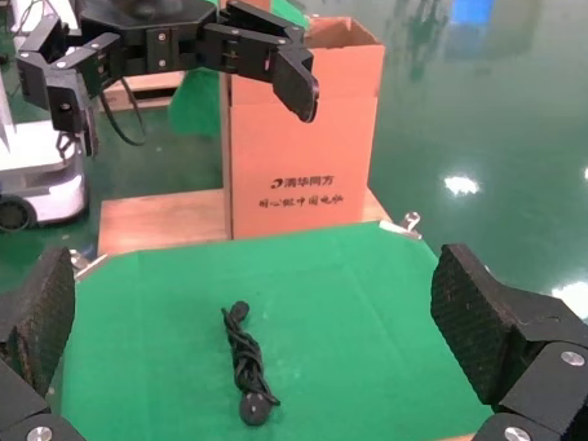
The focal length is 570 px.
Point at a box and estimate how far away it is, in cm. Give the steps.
Pixel: (295, 163)
Edges: (222, 130), (373, 126)
Apparent size = √((373 − 222)² + (130 − 126)²) = 151 px
True size ≈ 42.0 cm
Distance from the camera = focal length × true size / apparent size = 570 × 42.0 / 151 = 158.5 cm
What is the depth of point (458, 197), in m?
2.174
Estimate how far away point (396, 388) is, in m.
0.706
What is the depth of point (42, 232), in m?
2.345
